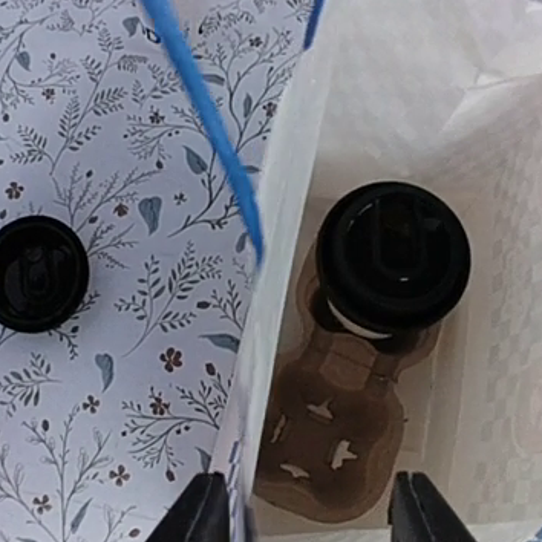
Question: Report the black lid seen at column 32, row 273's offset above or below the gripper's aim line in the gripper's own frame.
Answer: 9.8cm down

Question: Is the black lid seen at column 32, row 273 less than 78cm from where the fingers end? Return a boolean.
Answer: True

